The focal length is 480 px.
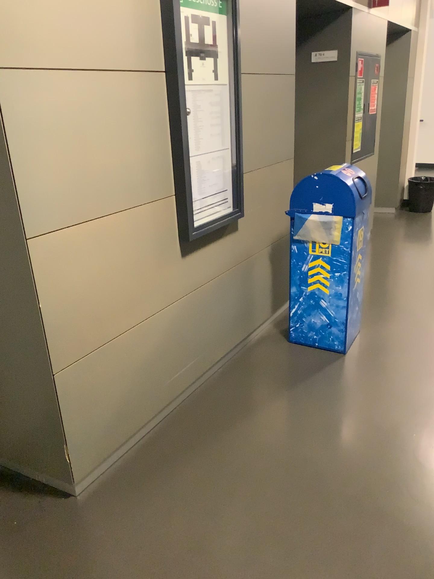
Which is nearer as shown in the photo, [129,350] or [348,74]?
[129,350]

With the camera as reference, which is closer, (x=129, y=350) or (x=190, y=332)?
(x=129, y=350)

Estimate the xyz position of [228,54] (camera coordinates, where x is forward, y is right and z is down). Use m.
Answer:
(2.38, 0.06, -1.14)

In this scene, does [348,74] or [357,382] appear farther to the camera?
[348,74]

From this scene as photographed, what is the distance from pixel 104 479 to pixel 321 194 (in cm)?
179

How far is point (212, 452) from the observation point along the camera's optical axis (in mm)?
2156

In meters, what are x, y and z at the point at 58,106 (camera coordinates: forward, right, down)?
(1.58, -0.52, -0.58)

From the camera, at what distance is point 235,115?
8.36 feet

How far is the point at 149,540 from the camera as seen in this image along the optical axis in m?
1.73

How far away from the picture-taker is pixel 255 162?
2793 mm

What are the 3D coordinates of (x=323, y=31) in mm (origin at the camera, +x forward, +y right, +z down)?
(3855, 860, -2016)

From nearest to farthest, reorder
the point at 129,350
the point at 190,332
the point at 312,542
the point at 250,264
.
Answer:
the point at 312,542 < the point at 129,350 < the point at 190,332 < the point at 250,264

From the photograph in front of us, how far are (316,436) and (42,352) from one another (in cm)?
128

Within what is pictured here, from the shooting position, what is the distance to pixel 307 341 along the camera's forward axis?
2.99 metres

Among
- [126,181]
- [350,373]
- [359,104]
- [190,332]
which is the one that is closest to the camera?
[126,181]

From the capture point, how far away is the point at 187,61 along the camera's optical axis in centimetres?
212

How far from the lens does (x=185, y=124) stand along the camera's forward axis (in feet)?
7.01

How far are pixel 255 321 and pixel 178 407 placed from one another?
2.91 feet

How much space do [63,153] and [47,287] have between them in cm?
46

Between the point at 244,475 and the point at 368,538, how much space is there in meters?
0.53

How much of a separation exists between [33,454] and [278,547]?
103 cm

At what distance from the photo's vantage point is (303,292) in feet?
9.50

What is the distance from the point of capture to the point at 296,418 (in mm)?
2357
